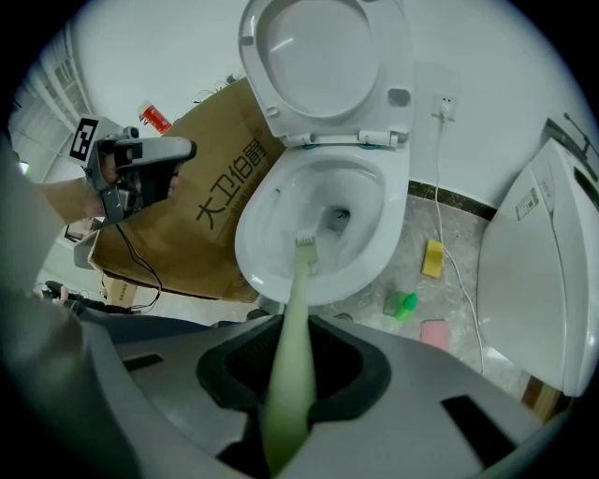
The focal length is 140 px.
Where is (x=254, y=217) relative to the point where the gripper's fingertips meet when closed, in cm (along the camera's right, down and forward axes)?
(-10.7, -12.2, 23.5)

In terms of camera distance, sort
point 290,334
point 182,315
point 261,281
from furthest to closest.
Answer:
point 182,315, point 261,281, point 290,334

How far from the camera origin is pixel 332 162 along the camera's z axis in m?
0.351

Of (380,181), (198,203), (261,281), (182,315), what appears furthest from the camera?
(182,315)

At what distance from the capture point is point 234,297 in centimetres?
53.8

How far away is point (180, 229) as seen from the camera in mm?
313

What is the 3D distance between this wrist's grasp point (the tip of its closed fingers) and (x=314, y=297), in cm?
10.4

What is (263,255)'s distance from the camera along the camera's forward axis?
1.081 ft

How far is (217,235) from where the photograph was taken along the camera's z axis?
410mm

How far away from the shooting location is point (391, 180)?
0.234 metres

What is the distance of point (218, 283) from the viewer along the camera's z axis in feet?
1.508

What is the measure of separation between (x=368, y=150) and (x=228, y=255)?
20.69 inches

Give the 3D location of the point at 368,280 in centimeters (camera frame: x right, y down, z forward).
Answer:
(9.7, 4.9, 18.4)

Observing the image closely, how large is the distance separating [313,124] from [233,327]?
423mm

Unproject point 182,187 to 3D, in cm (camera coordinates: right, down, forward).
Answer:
(-30.1, -14.8, 28.7)

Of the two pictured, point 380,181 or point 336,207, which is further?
point 336,207

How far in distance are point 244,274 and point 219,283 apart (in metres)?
0.278

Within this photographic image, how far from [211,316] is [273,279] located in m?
0.788

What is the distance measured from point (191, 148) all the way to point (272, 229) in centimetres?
28.0

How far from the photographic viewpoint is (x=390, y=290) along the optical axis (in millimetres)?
472

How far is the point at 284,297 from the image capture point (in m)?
0.219

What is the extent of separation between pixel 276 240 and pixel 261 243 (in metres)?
0.051

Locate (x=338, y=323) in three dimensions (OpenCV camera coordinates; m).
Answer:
(0.027, 0.054, 0.089)

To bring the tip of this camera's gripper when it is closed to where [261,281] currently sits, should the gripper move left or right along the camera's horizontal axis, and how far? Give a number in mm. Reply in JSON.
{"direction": "left", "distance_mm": 62}

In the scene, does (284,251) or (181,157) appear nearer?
(181,157)

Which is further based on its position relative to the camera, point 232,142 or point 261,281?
point 232,142

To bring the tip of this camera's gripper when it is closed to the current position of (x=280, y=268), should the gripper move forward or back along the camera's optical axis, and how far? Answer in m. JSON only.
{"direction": "forward", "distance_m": 0.225}
